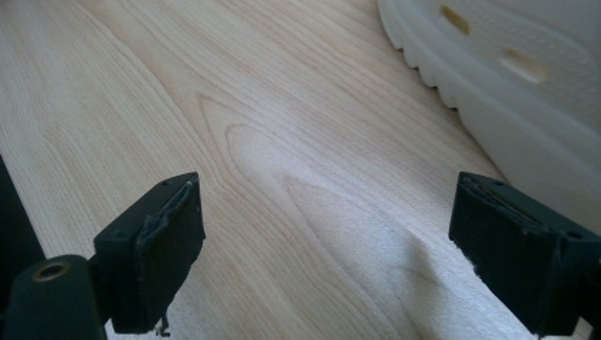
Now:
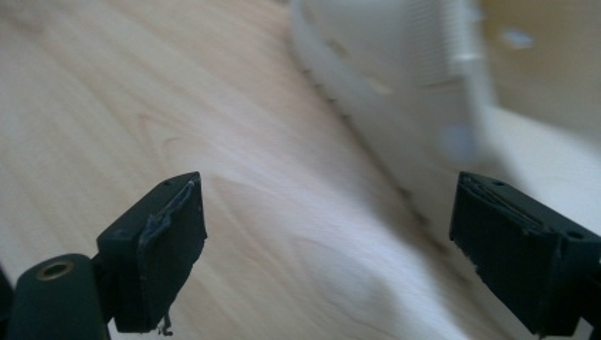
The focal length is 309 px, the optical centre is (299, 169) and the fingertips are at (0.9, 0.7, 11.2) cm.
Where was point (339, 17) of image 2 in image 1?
out of view
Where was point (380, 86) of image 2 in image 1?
[527, 71]
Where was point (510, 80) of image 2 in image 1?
out of view
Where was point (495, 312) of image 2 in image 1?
out of view
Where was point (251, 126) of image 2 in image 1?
[330, 115]
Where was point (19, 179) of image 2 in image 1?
[69, 161]
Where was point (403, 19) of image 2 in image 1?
out of view
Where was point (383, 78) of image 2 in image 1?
[536, 61]
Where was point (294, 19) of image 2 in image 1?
out of view
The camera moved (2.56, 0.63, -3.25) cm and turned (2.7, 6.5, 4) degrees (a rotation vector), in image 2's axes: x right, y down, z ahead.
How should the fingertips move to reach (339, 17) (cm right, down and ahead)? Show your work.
Same point in image 1: out of view, so can't triangulate
Depth by eye ≈ 16.1 cm
Right of the camera = (x - centre x) · depth / focal length = (339 - 299) · 16.1 / 309 = 2.1 cm
Down from the camera = (y - centre y) · depth / focal length = (17 - 169) · 16.1 / 309 = -7.9 cm
Offset = (right, down, depth) - fingertips = (2.1, -7.9, 16.1) - (0.9, 0.7, 11.2) = (1.2, -8.6, 4.9) cm
Between the fingers? no
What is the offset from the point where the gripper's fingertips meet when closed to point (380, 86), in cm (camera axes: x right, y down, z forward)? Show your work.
Same point in image 1: (527, 71)
Lens distortion: small
With the camera's turn undone = (527, 71) rotated by (-2.7, -6.5, -4) degrees = (468, 80)
Disparity in x = 468 - 380 = 88 px
Pixels from centre = 468 - 299 = 169 px
Depth = (focal length · move right - pixels from centre · move ahead) / disparity = (309 · 2.56 - 169 · (-3.25)) / 88 = (791.04 - (-549.25)) / 88 = 1340.29 / 88 = 15.2 cm
Right of the camera = (x - centre x) · depth / focal length = (380 - 299) · 15.2 / 309 = 4.0 cm
Down from the camera = (y - centre y) · depth / focal length = (86 - 169) · 15.2 / 309 = -4.1 cm
Offset = (right, down, depth) - fingertips = (4.0, -4.1, 15.2) - (0.9, 0.7, 11.2) = (3.1, -4.8, 4.0) cm
Between the fingers? no
